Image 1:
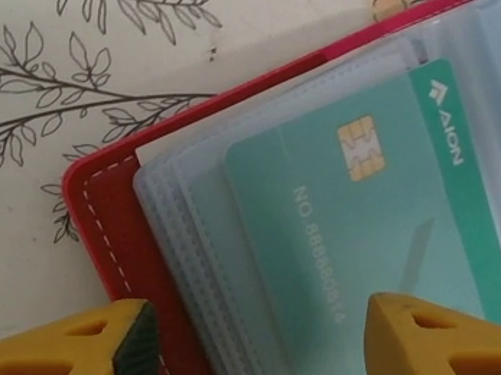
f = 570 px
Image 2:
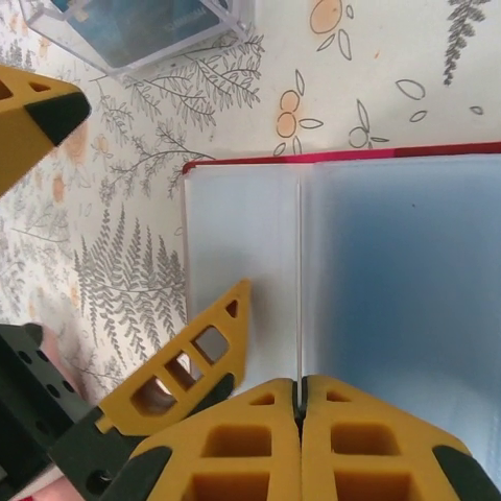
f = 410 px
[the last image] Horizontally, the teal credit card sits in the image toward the left.
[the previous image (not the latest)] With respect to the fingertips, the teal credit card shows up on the right side of the frame.
